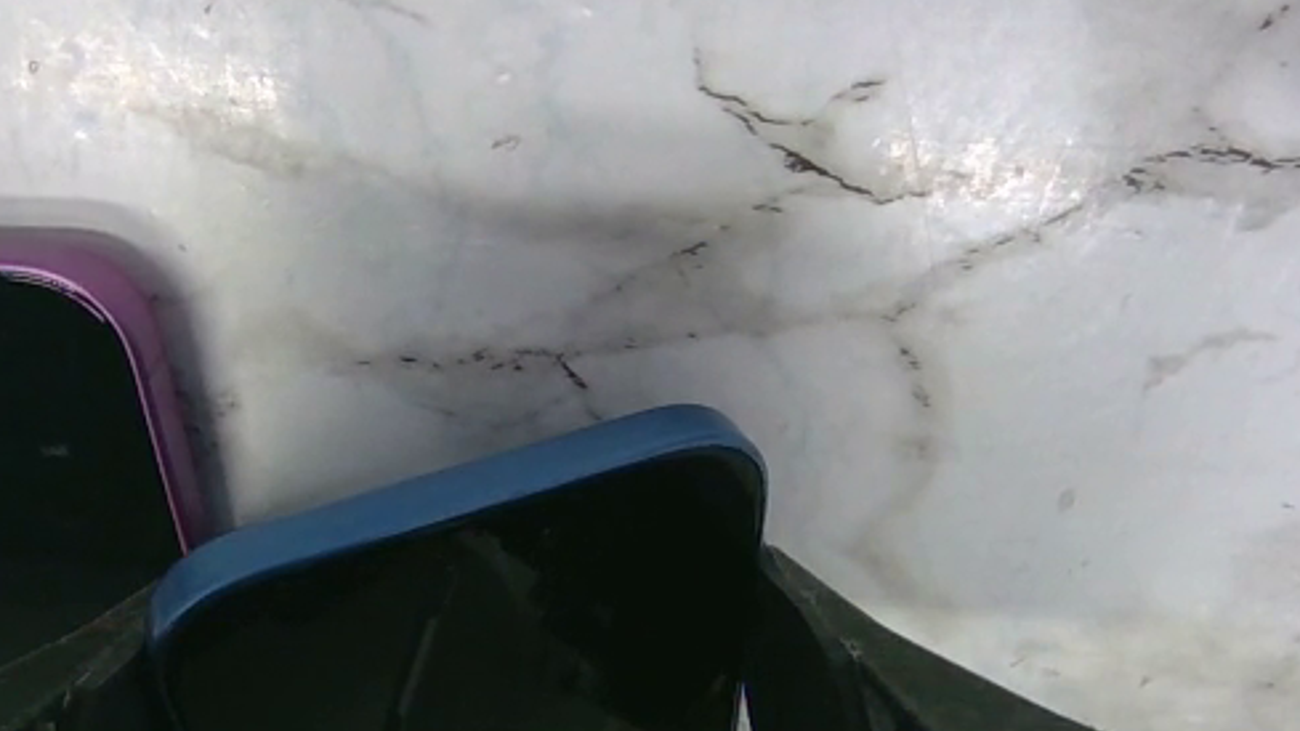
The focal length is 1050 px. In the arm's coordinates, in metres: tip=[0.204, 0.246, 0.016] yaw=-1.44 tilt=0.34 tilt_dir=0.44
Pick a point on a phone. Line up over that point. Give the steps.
Phone: pixel (450, 689)
Going straight down, the gripper lands at: (493, 574)
Gap right in the picture: about -0.002 m
Gap up in the picture: about 0.002 m
Picture right, in the arm's axes = (cos(yaw), sin(yaw)) = (cos(-1.44), sin(-1.44)) = (0.130, -0.991)
Picture up, in the arm's axes = (-sin(yaw), cos(yaw)) = (0.991, 0.130)
Move = gap right * picture right + gap up * picture up = -0.002 * (0.130, -0.991) + 0.002 * (0.991, 0.130) = (0.002, 0.002) m
Target = tip + move = (0.204, 0.246) + (0.002, 0.002) = (0.206, 0.248) m
Length of the move = sqrt(0.002^2 + 0.002^2) = 0.003 m
Lined up before the move (within 0.02 m)? 0.003 < 0.02, so yes
